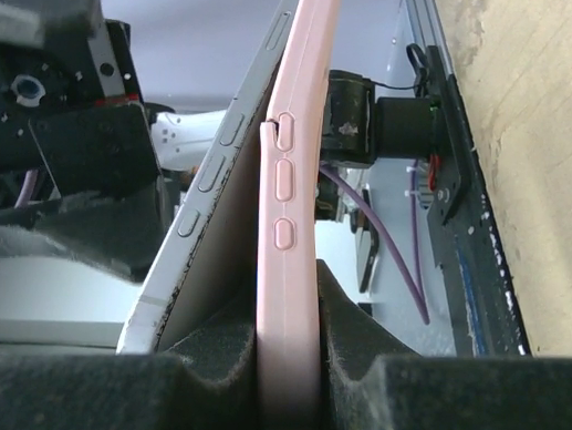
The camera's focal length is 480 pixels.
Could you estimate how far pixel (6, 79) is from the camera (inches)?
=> 8.1
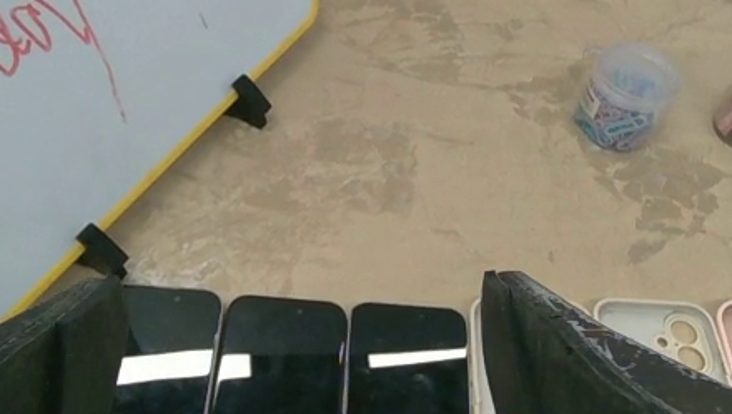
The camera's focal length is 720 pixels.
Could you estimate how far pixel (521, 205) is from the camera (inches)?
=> 19.4
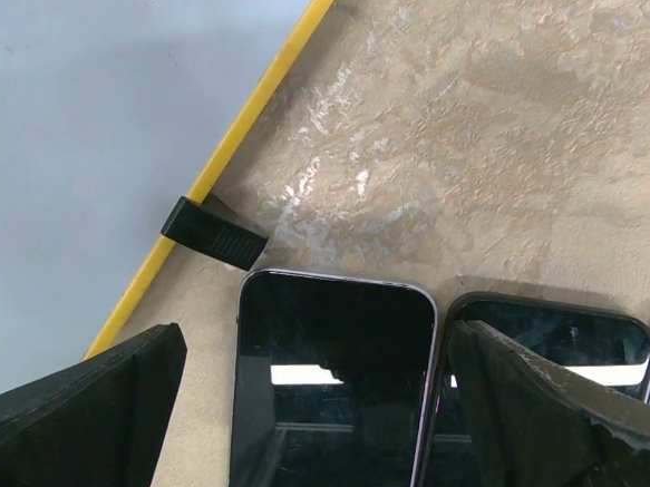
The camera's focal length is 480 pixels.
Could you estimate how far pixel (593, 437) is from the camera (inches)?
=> 2.7
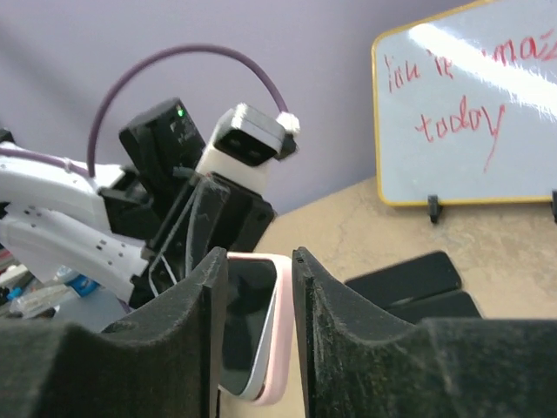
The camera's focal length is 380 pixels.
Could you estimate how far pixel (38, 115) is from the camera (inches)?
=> 26.5
